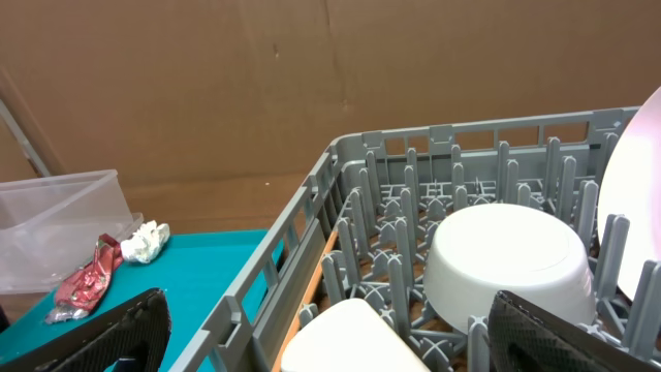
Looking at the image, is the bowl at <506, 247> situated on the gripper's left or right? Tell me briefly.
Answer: That's right.
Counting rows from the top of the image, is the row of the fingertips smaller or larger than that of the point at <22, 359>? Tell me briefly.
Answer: The row number is smaller for the fingertips.
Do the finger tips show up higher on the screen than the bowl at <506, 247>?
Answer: No.
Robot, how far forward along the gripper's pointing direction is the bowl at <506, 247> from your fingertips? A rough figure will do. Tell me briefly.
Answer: Roughly 0.12 m ahead of the tips.
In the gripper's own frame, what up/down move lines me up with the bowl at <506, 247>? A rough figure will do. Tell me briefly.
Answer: Shift 0.06 m down.
